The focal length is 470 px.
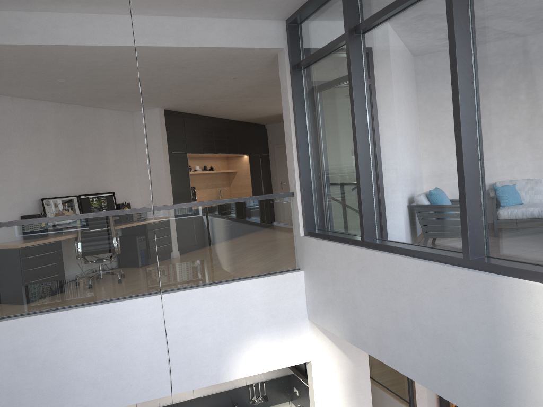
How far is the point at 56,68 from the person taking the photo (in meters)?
5.21

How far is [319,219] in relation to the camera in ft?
17.1

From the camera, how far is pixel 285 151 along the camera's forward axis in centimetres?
1234

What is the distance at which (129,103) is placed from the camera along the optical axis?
303 inches

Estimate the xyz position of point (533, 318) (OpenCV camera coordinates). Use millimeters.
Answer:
(1401, 616, 2513)

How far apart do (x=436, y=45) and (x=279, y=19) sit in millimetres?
2388

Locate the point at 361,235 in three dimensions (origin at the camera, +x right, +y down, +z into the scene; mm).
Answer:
(796, 284, 4165)

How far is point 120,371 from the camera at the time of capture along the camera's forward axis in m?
4.66

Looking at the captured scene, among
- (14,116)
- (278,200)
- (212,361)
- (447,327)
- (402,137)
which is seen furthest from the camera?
(14,116)

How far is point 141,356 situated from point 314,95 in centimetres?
323

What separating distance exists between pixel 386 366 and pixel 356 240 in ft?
13.1

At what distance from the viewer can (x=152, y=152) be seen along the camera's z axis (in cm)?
847

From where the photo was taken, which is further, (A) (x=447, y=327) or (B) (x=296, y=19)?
(B) (x=296, y=19)

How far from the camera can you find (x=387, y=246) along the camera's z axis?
3.80 metres

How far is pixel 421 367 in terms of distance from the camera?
3477 millimetres

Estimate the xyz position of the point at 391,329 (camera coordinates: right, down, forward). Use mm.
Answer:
(968, 1019, 3791)

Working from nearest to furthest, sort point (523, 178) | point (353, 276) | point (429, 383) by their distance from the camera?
point (523, 178) → point (429, 383) → point (353, 276)

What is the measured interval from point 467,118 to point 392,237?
131 cm

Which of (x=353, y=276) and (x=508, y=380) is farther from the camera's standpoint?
(x=353, y=276)

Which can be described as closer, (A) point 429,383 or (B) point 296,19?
(A) point 429,383

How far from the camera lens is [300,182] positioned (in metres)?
5.26

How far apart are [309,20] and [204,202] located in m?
2.20

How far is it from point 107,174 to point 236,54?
12.3 ft
